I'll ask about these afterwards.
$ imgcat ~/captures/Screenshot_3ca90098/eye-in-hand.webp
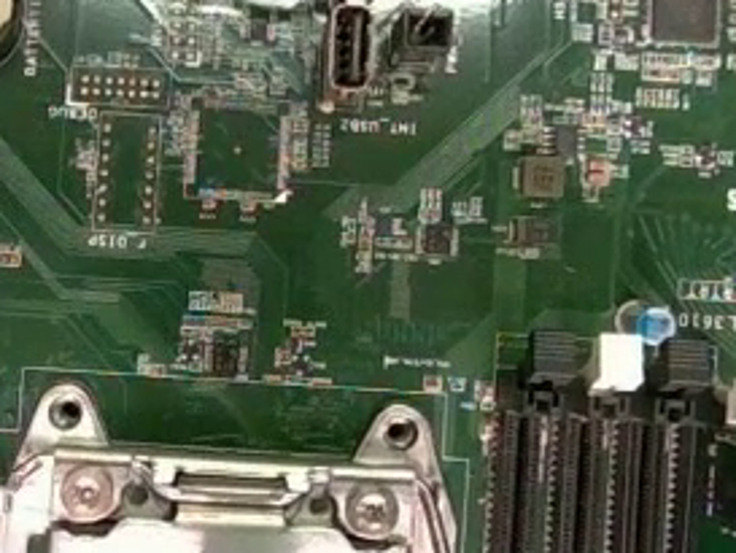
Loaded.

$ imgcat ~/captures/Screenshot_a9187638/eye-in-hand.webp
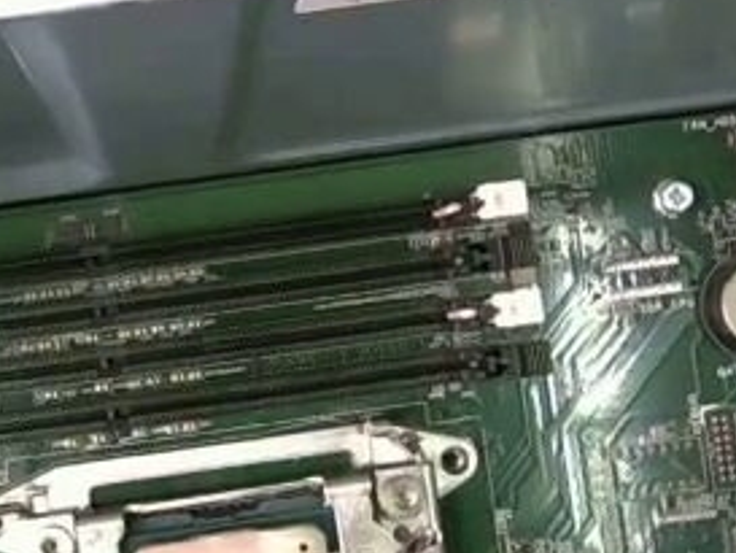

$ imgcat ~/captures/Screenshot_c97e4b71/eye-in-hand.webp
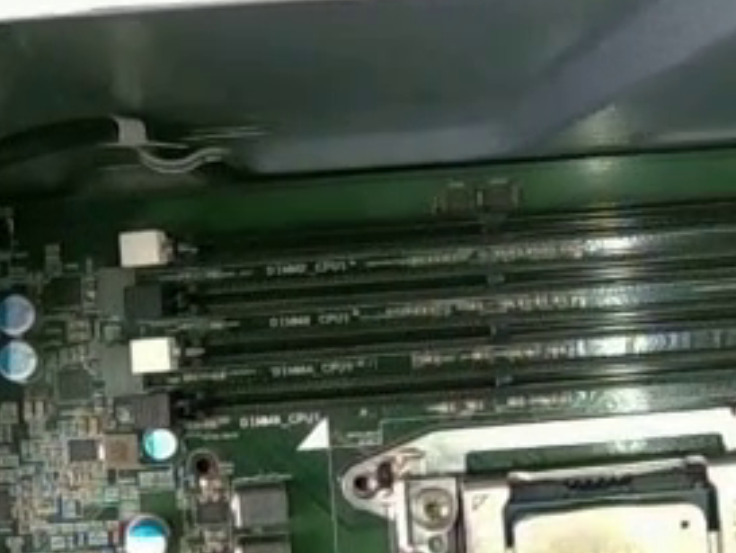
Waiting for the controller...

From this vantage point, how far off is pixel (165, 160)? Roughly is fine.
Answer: 8 in.
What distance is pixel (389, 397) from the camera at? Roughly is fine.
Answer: 9 in.
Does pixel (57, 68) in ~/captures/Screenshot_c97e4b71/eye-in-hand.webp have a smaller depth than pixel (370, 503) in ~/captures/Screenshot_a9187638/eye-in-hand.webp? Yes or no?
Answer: Yes.
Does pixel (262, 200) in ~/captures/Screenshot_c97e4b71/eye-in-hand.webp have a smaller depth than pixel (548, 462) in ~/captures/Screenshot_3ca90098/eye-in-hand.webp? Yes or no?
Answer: No.
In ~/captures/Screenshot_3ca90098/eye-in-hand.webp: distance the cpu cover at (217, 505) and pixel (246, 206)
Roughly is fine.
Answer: 2 in.
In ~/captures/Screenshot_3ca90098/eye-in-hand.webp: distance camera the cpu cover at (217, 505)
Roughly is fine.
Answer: 7 in.
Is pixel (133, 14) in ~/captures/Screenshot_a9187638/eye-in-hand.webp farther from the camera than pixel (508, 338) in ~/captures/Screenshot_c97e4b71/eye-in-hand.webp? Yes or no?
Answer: No.
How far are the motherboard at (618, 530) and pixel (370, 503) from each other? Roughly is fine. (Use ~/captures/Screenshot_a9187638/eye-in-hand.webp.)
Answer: 2 in.
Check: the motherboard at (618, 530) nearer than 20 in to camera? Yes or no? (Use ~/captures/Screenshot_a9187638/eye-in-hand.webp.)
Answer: Yes.
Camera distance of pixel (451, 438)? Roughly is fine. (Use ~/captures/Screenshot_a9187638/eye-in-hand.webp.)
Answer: 9 in.
